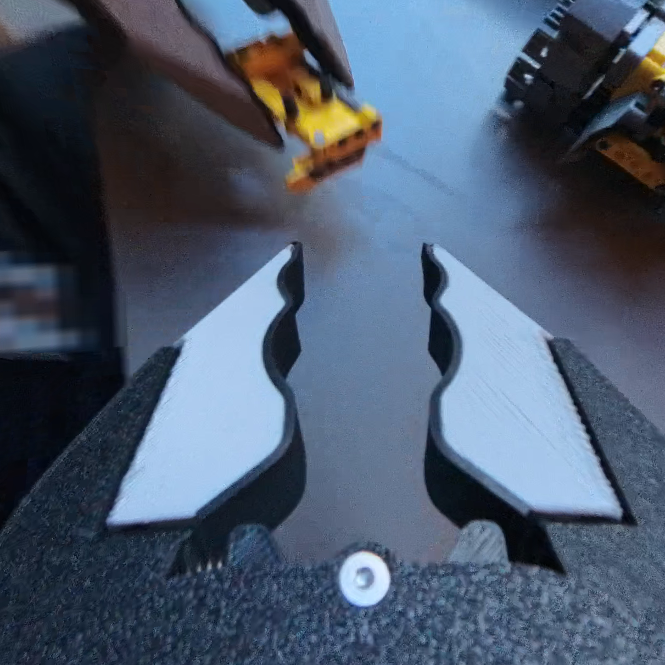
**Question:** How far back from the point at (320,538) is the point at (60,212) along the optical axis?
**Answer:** 117mm

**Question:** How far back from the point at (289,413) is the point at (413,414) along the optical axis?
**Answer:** 110mm

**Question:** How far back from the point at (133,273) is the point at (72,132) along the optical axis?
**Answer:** 101mm

